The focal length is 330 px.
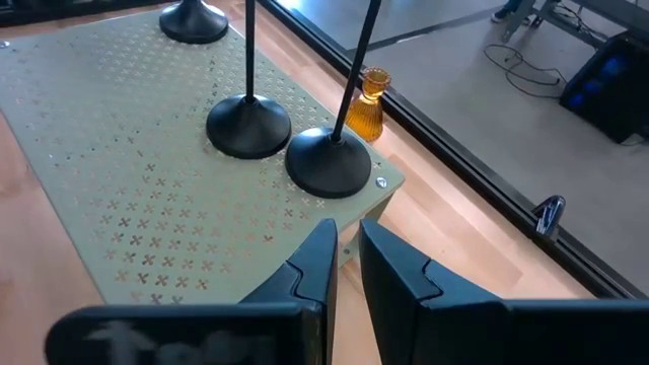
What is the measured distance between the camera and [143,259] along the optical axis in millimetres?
197

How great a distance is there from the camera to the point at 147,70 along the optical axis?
29.8cm

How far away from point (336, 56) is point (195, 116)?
0.376 metres

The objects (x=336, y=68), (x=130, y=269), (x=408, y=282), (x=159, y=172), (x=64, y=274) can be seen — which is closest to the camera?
(x=408, y=282)

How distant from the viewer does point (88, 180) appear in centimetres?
22.2

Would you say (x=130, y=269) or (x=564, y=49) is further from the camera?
(x=564, y=49)

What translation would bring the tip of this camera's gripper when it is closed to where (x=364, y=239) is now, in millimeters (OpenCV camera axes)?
(2, -1, -12)

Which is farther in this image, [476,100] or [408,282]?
[476,100]

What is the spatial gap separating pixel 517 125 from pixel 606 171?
0.574m

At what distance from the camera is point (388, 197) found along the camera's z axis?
0.282 m

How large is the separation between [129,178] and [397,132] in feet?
1.270

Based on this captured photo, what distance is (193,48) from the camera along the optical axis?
328 millimetres

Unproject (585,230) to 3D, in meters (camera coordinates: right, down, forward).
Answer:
(1.354, 0.259, 1.679)

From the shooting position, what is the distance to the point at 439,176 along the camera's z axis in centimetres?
47.2

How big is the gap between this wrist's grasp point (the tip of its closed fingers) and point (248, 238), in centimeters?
12.5

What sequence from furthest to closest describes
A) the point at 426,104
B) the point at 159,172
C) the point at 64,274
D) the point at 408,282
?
the point at 426,104 → the point at 64,274 → the point at 159,172 → the point at 408,282

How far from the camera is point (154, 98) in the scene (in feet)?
0.912

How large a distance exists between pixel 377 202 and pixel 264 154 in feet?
0.313

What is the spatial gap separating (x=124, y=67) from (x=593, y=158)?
8.400 feet

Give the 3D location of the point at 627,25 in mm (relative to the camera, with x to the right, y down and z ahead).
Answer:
(1885, -954, 2026)

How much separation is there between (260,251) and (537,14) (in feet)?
11.218

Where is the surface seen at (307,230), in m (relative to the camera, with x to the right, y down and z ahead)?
(-0.010, 0.035, 0.229)

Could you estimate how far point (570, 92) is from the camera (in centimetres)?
228.5

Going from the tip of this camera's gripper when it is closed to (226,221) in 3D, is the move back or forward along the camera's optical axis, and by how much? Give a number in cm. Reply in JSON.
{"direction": "forward", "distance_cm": 11.3}

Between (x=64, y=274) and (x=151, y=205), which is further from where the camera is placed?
(x=64, y=274)

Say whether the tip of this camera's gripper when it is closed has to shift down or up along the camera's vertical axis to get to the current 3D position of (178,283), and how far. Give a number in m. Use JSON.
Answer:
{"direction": "down", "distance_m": 0.042}

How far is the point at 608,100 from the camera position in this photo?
2123 mm
